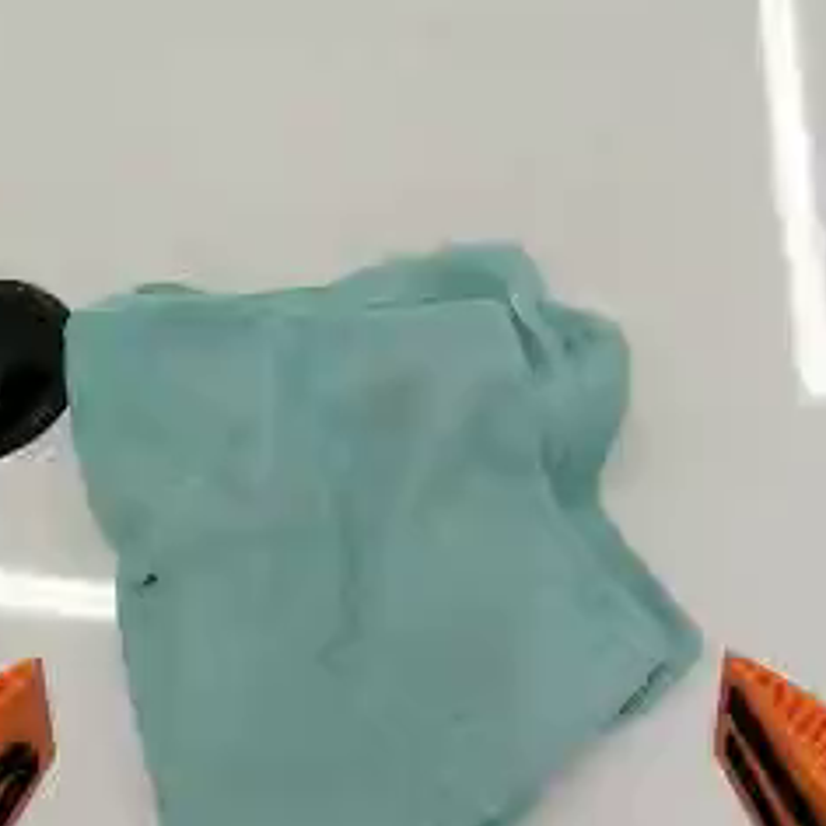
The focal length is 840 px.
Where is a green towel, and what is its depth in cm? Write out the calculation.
Pixel: (390, 610)
Edges: (124, 634), (604, 521)
Span in pixels = √((604 − 124)² + (634 − 521)²) = 493 px
Real span ≈ 16.6 cm
Depth = focal length × real span / span in pixels = 840 × 16.6 / 493 = 28.3 cm
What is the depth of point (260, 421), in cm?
29.2
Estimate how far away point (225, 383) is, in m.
0.30
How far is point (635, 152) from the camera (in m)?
0.39
